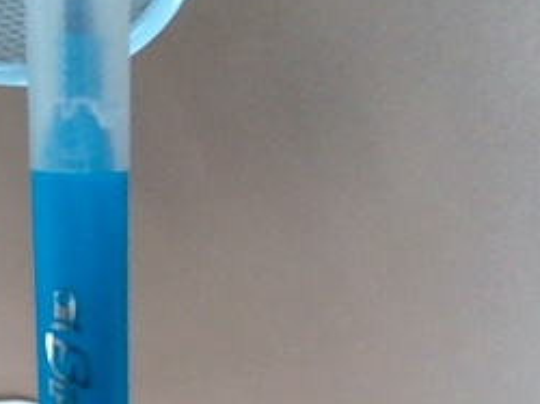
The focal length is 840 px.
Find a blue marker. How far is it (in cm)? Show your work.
Pixel: (81, 351)
Edges: (35, 311), (128, 311)
Apparent size = 128 - 35 = 93 px
Physical size: about 1.4 cm
Depth = focal length * physical size / apparent size = 840 * 1.4 / 93 = 12.6 cm
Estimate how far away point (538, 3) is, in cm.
25.6
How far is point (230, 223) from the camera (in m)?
0.358
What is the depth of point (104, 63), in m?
0.115
